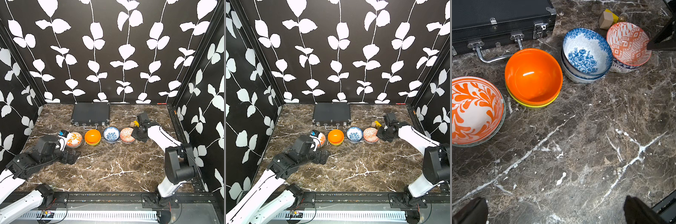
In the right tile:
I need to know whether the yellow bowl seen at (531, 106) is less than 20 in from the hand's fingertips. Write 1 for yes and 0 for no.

1

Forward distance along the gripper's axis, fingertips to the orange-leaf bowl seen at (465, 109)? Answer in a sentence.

Along the tool axis, the orange-leaf bowl seen at (465, 109) sits beyond the tool tip by 19.0 cm.

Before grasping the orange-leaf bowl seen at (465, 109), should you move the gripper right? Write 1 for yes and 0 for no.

0

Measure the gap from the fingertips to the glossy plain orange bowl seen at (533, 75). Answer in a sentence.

Right now, the glossy plain orange bowl seen at (533, 75) is 26.6 cm from the gripper tips.

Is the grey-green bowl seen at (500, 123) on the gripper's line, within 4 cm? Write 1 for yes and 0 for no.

0

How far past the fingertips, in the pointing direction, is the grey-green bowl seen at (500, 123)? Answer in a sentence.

Only counting the approach direction, the grey-green bowl seen at (500, 123) is forward of the fingertip plane by 15.0 cm.

